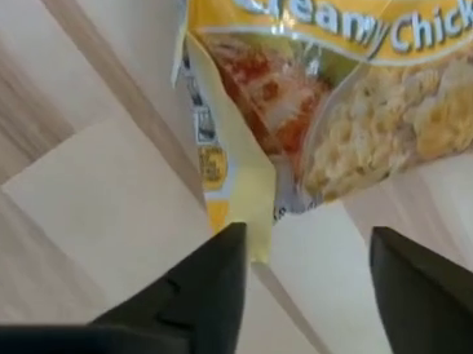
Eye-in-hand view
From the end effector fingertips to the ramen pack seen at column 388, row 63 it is 0.053 m.
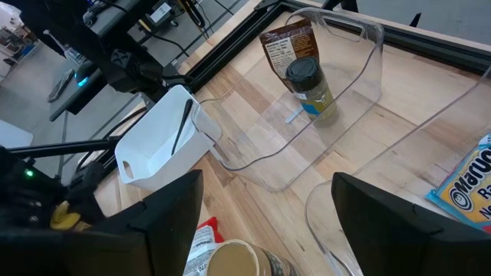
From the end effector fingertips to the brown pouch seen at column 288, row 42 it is 0.306 m.
